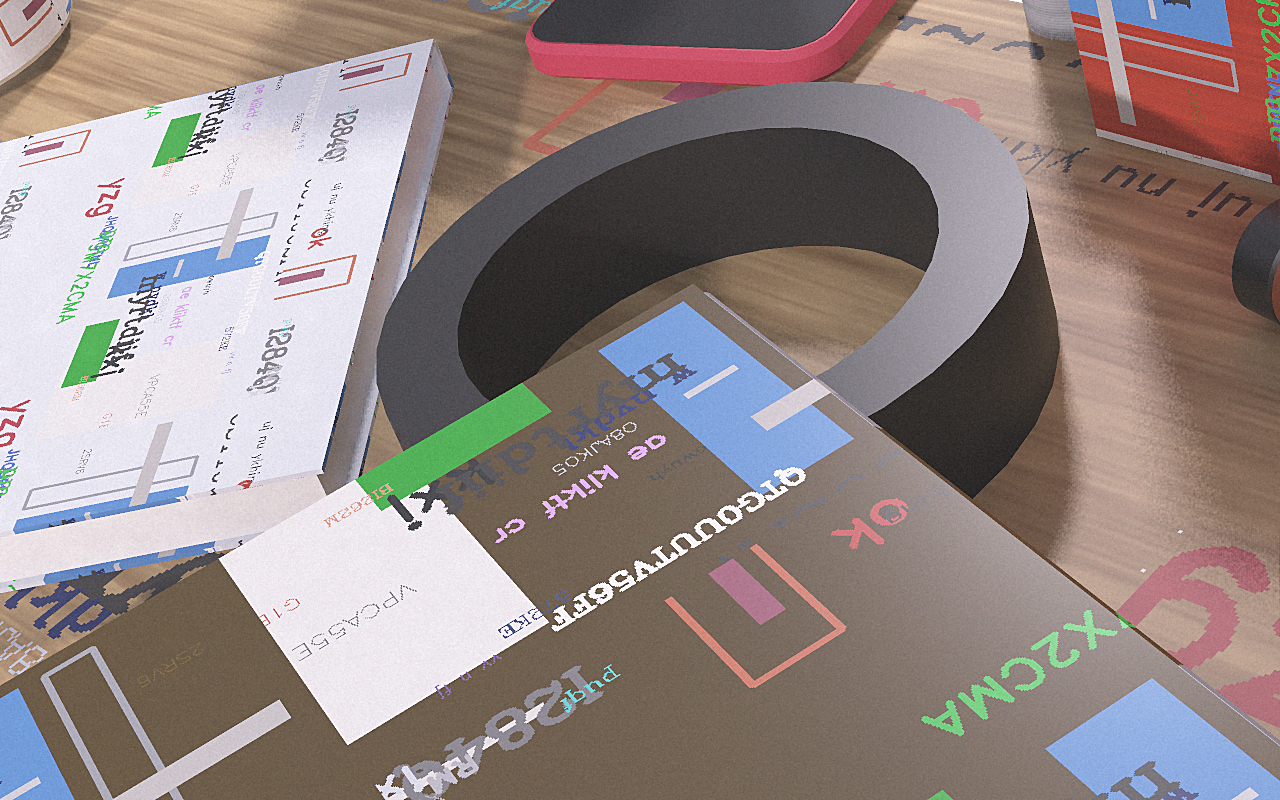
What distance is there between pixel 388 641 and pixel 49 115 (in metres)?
0.304

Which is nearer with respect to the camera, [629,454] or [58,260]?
[629,454]

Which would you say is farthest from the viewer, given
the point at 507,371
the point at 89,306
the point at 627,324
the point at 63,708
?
the point at 89,306

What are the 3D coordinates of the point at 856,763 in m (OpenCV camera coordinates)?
(0.020, 0.034, 0.224)

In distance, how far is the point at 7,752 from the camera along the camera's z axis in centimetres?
26.2

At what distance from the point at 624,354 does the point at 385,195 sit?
15.3cm

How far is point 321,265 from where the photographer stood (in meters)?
0.418

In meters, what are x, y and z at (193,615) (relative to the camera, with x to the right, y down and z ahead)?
(-0.051, 0.025, 0.272)

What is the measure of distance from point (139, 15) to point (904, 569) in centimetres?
36.3

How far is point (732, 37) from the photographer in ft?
1.466

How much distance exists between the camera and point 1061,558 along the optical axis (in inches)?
12.70

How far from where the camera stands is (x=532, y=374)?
0.393 metres

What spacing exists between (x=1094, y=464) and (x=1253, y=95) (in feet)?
0.230

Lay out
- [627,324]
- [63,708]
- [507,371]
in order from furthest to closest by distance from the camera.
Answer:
1. [507,371]
2. [627,324]
3. [63,708]

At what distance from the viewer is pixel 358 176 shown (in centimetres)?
43.9

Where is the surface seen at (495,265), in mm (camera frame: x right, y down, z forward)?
(-23, -22, 382)

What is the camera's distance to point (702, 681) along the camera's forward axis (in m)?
0.238

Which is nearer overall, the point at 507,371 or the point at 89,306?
the point at 507,371

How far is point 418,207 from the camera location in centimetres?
44.7

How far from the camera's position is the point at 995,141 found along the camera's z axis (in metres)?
0.363

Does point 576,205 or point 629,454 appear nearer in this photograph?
point 629,454

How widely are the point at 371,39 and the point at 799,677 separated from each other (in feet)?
1.000

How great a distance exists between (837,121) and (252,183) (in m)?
0.125
